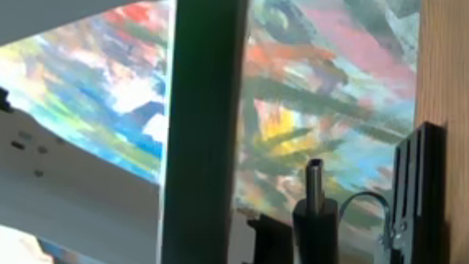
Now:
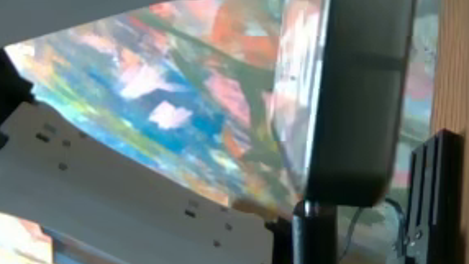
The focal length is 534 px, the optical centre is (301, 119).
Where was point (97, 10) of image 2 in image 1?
[57, 15]
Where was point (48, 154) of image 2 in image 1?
[23, 162]
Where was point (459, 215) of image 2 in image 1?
[443, 206]
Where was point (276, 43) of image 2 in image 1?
[265, 50]
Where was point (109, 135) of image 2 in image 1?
[105, 150]
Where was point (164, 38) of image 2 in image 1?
[153, 50]
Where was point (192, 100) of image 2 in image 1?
hidden
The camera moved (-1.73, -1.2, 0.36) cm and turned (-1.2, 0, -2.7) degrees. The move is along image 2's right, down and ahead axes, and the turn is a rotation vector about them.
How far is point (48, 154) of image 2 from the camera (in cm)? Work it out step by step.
In image 1: (23, 162)
Lens distortion: small
Without the rotation = (23, 162) rotated by (1.2, 0, 2.7) degrees = (22, 138)
Parallax in x = 22 - 48 = -26 px
Pixels from centre = 22 - 301 = -279 px
Depth = (focal length × move right - pixels from centre × move ahead) / parallax = (534 × (-1.73) - (-279) × 0.36) / (-26) = (-923.82 - (-100.44)) / (-26) = -823.38 / (-26) = 31.7 cm
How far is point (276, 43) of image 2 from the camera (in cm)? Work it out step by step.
In image 1: (265, 50)
Lens distortion: small
Without the rotation = (265, 50) rotated by (1.2, 0, 2.7) degrees = (268, 37)
Parallax in x = 268 - 276 = -8 px, too small to triangulate
Depth ≈ 104.3 cm
